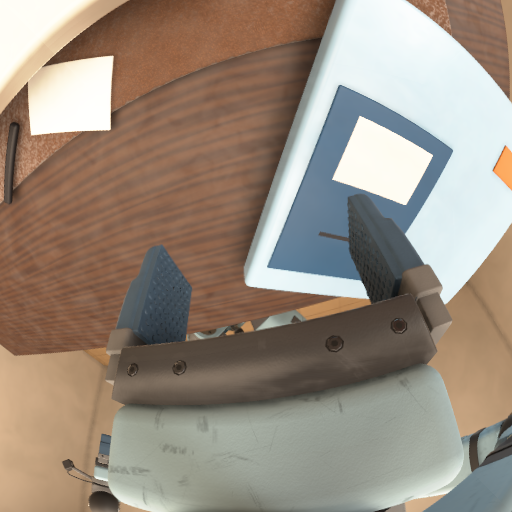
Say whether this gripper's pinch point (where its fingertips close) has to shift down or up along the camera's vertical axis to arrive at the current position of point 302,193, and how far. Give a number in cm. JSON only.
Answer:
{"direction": "up", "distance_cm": 6.4}

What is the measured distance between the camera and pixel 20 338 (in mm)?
548

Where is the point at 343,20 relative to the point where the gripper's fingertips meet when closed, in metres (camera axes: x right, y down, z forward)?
(0.078, -0.210, 0.017)

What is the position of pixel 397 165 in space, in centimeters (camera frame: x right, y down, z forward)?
(16.3, -10.4, 24.7)

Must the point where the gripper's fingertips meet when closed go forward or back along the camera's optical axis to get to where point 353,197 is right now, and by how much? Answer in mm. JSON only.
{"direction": "back", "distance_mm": 22}

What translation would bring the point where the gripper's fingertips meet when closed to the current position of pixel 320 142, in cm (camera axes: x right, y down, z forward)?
(6.2, -10.8, 9.7)

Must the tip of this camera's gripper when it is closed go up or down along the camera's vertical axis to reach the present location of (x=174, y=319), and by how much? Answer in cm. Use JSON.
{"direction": "down", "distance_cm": 3.6}

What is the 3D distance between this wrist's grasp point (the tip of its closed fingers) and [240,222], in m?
0.224

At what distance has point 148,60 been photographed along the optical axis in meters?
0.193

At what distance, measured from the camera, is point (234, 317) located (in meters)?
0.492

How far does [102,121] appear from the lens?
0.741ft

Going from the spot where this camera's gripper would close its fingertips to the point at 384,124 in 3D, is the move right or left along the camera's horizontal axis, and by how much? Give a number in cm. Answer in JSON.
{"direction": "right", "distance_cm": 13.2}

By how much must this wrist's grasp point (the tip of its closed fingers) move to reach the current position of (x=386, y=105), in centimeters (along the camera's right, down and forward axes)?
(13.3, -15.1, 7.3)

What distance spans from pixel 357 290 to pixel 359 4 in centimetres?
39.6

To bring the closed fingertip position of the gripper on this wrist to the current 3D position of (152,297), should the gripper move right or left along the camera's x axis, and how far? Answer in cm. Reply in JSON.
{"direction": "left", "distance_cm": 4.8}

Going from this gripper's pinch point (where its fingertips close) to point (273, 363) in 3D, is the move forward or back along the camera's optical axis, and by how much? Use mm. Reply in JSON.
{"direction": "back", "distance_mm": 72}

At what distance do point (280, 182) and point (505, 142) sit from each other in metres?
0.362

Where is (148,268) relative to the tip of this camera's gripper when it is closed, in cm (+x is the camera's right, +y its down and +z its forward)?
(-5.3, 1.0, -1.8)

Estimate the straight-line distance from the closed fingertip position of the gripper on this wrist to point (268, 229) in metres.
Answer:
0.173

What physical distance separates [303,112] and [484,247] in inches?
17.91
